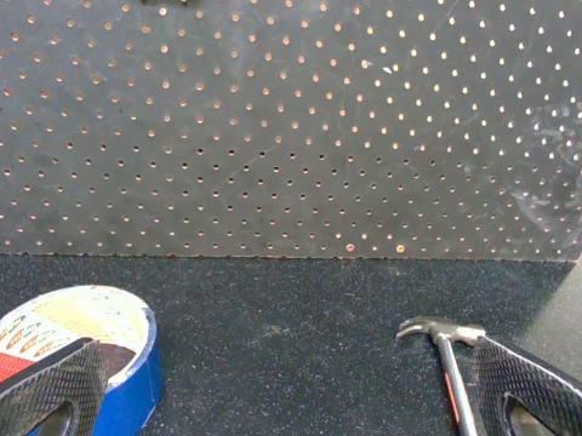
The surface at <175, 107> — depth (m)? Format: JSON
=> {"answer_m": 0.310}
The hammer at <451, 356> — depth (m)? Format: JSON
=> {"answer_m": 0.282}
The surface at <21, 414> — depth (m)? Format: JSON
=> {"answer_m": 0.067}
